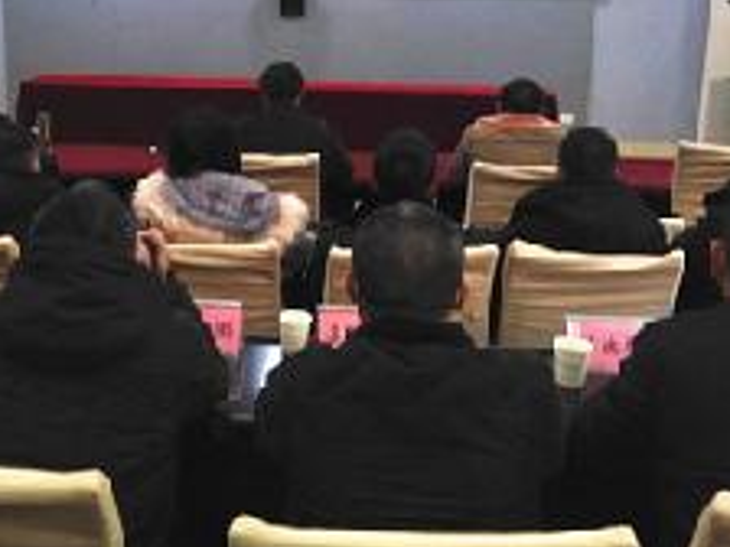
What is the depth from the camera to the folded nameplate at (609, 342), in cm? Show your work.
Edges: (565, 324), (644, 324)
True span parallel to the image plane: about 16.7 cm
Span in pixels = 644 - 565 = 79 px
Focal length: about 940 px
Depth = focal length * true span / span in pixels = 940 * 16.7 / 79 = 198.7 cm
